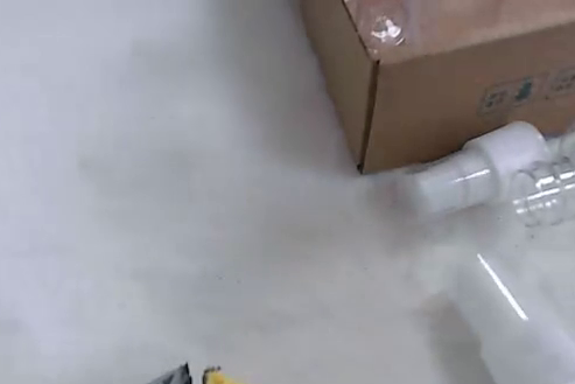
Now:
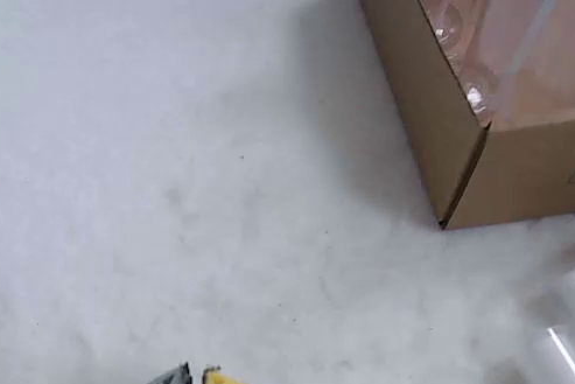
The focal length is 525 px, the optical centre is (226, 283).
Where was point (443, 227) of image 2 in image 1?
[361, 170]
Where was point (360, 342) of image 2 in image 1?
[294, 299]
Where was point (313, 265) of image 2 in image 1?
[239, 229]
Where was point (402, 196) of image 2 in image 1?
[320, 146]
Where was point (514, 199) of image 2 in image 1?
[425, 132]
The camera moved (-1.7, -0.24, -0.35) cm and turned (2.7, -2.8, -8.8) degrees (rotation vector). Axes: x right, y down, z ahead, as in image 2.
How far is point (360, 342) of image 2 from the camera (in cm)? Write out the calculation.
Same point in image 1: (294, 299)
Lens distortion: small
Without the rotation = (294, 299) rotated by (-2.7, 2.8, 8.8) degrees = (315, 336)
Disparity in x = 315 - 360 = -45 px
Pixels from centre = 315 - 226 = 89 px
Depth = (focal length · move right - pixels from centre · move ahead) / disparity = (525 · (-1.7) - 89 · (-0.35)) / (-45) = (-892.5 - (-31.15)) / (-45) = -861.35 / (-45) = 19.1 cm
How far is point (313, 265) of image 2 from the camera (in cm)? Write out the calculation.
Same point in image 1: (239, 229)
Lens distortion: small
Without the rotation = (239, 229) rotated by (-2.7, 2.8, 8.8) degrees = (271, 258)
Disparity in x = 271 - 313 = -42 px
Pixels from centre = 271 - 226 = 45 px
Depth = (focal length · move right - pixels from centre · move ahead) / disparity = (525 · (-1.7) - 45 · (-0.35)) / (-42) = (-892.5 - (-15.75)) / (-42) = -876.75 / (-42) = 20.9 cm
